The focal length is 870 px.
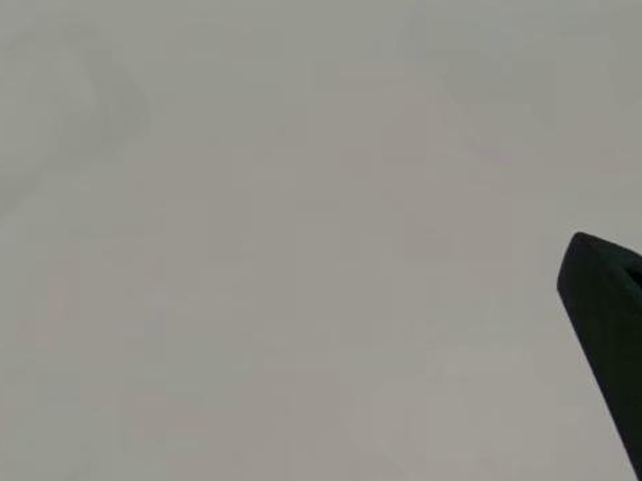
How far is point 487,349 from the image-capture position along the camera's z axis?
0.329 meters

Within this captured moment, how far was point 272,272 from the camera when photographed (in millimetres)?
355

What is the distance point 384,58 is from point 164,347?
6.42 inches

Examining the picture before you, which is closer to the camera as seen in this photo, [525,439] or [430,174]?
[525,439]

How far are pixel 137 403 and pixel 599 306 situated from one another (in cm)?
24.5

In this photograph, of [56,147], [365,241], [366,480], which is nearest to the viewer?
[366,480]

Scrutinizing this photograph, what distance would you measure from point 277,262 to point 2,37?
0.207 metres

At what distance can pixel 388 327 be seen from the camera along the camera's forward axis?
33.8 centimetres

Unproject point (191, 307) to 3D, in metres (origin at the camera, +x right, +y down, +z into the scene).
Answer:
(-0.053, 0.027, 0.351)

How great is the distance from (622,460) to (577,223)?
0.092 metres

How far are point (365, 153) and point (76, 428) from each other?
0.165 meters

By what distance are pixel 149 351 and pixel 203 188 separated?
0.078m

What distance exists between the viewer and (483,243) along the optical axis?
0.351 m

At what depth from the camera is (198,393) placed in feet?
1.089

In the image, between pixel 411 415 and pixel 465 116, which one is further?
pixel 465 116

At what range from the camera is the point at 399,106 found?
0.388 m

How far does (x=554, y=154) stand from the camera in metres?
0.367

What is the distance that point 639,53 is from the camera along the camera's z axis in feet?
1.270

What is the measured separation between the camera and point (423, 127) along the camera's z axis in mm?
381

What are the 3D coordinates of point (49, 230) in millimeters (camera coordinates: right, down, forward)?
(-122, -5, 378)

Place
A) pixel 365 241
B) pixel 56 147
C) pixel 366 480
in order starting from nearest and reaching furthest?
pixel 366 480 < pixel 365 241 < pixel 56 147

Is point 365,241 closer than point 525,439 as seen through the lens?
No

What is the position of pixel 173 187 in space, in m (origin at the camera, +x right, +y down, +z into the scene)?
(-0.066, -0.023, 0.381)
